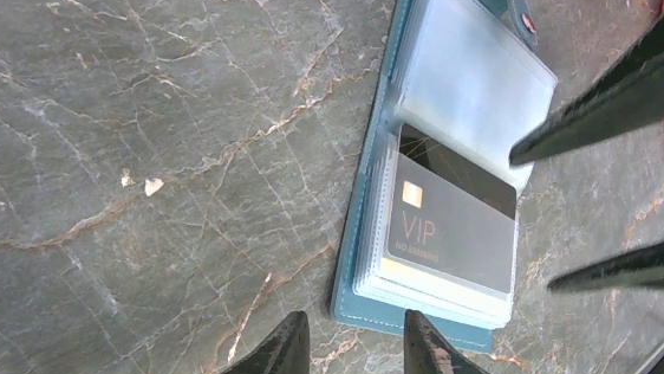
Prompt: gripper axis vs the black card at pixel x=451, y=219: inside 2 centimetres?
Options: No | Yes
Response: No

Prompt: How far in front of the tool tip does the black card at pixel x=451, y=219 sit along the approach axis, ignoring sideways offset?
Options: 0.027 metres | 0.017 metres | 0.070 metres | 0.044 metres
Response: 0.070 metres

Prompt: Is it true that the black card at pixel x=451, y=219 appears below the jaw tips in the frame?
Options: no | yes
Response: no

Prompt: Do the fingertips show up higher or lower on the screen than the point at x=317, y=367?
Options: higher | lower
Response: higher

